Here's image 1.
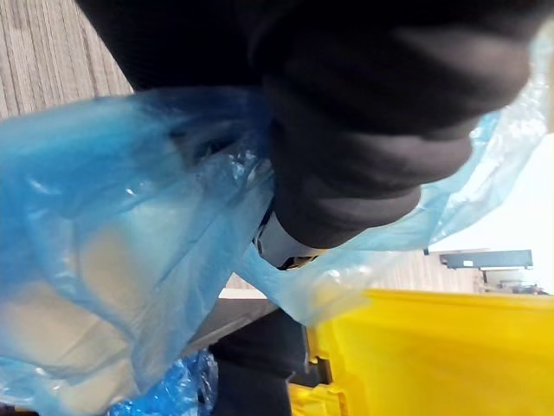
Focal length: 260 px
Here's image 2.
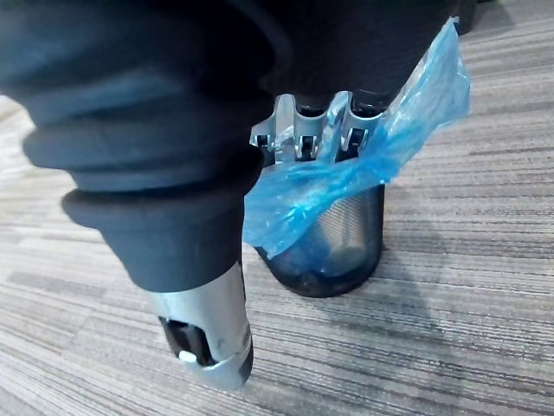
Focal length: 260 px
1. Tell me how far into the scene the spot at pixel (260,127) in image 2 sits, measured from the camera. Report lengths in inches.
I'd estimate 6 inches.
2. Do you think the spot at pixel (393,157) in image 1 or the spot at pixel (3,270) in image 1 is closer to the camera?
The nearer one is the spot at pixel (393,157) in image 1.
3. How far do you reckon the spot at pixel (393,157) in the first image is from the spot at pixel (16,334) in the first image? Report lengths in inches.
I'd say 8 inches.
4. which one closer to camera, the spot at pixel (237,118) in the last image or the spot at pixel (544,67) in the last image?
The spot at pixel (237,118) in the last image, it seems.
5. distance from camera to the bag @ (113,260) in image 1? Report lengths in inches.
About 5 inches from the camera.
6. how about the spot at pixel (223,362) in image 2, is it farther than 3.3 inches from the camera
yes
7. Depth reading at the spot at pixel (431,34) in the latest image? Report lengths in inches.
3 inches or so.
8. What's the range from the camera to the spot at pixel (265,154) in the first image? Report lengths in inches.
Close to 4 inches.
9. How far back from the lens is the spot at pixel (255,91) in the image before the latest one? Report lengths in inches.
That's 4 inches.
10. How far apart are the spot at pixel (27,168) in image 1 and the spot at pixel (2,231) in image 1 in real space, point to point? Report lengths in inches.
Around 1 inch.
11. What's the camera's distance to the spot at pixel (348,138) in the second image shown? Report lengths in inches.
Maybe 6 inches.
